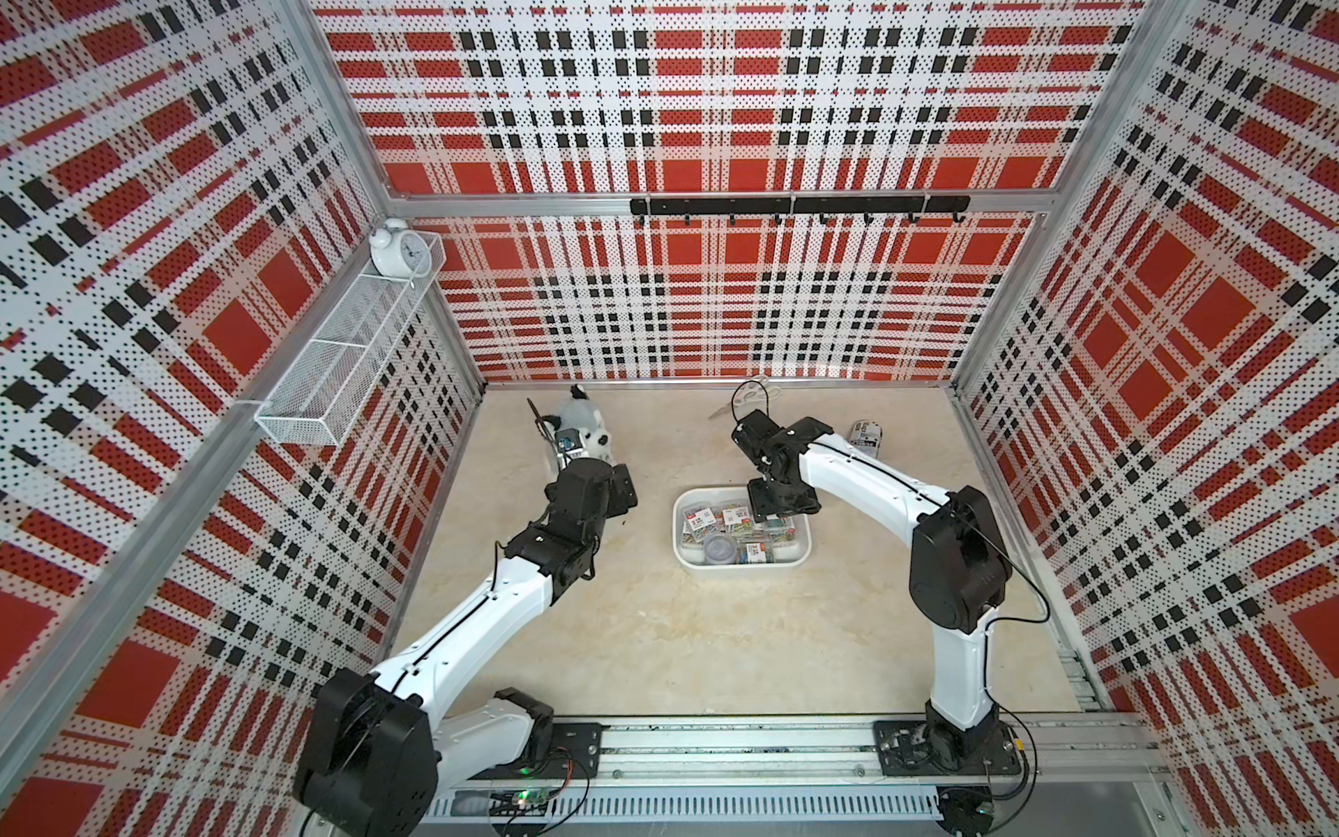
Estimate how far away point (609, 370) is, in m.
1.275
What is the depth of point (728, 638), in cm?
86.0
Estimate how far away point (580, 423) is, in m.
0.905
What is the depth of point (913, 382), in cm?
127.4
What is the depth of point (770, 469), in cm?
69.3
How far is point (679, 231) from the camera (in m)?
0.987
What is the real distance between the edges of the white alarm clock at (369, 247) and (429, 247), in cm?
8.9
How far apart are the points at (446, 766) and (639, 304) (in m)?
0.884
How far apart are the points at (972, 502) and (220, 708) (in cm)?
88.8
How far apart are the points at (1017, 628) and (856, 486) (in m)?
0.548
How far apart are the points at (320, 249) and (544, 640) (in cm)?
70.4
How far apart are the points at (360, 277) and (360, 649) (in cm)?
60.9
